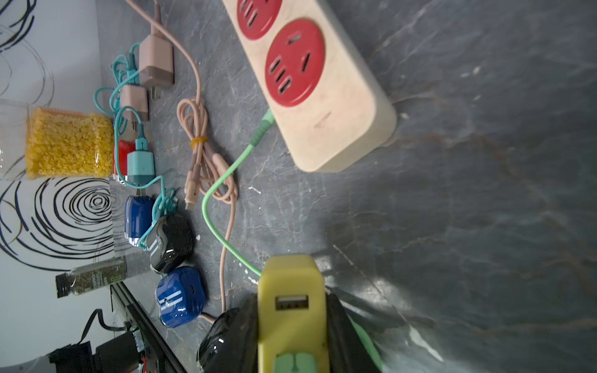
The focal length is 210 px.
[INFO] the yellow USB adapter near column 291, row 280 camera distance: 76 mm
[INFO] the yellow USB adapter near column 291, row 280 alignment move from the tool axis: 1 mm to the left, 25 mm up
